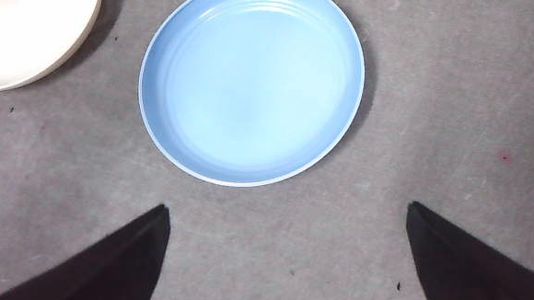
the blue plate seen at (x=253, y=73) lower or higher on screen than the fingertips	higher
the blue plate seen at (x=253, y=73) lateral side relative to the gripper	left
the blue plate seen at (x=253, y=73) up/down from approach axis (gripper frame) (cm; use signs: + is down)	2.8
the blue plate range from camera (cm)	38.3
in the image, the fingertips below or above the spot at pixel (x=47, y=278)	above
